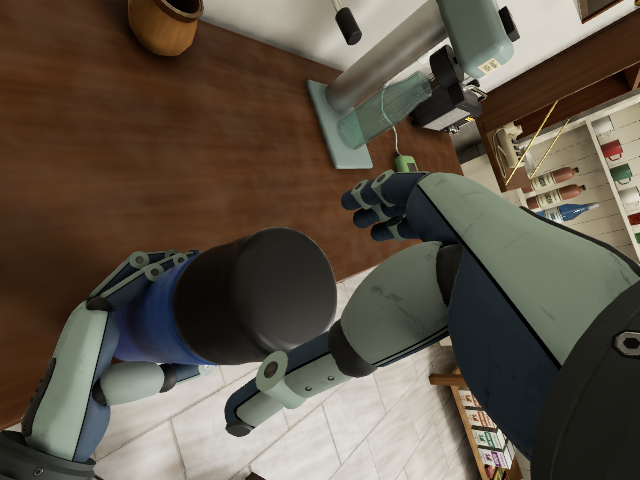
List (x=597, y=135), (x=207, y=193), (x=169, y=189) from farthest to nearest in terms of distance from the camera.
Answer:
(x=597, y=135) > (x=207, y=193) > (x=169, y=189)

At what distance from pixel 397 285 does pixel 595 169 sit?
97.97 inches

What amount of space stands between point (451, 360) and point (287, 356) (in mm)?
2786

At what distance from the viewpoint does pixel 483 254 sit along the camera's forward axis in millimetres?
69

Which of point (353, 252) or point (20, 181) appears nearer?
point (20, 181)

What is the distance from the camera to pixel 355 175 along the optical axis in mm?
706

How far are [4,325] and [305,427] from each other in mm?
1417

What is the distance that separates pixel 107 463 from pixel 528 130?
2299 mm

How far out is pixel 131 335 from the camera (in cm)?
23.4

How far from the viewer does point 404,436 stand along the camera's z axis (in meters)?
1.883

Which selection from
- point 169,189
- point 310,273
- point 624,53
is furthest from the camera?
point 624,53

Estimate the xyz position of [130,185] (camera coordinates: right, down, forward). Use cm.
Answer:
(-22.4, -6.4, 37.1)

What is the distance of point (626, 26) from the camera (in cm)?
102.0

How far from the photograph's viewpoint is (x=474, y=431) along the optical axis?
2.102 metres

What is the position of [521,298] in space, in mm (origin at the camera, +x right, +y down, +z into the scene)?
(37, 11, 58)

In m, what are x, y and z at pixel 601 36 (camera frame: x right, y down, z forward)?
(0.950, -0.687, 1.061)

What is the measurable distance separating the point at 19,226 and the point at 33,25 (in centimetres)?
23.2

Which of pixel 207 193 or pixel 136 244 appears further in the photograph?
pixel 207 193

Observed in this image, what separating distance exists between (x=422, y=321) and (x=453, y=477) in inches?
106.93

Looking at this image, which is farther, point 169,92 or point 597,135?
point 597,135

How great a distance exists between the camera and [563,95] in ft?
3.777

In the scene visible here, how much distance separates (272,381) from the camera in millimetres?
101

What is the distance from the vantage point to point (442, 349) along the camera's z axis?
246.0 centimetres
